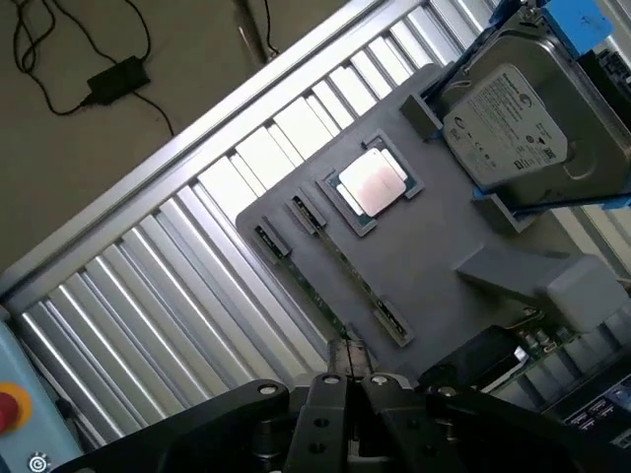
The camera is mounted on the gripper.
Prompt: Which side of the silver hard drive is the ram on, right or left?
Response: Left.

Prompt: Is a rightward move in the image the correct choice for getting from the silver hard drive to the ram?
Response: No.

Prompt: If this image were a map with north pointing up, which of the ram or the processor chip at column 373, row 182 would lie further north?
Response: The processor chip.

Prompt: If the gripper ignored the item closer to the image's bottom edge, which of the ram or the processor chip at column 373, row 182 would it pick?
Response: The processor chip.

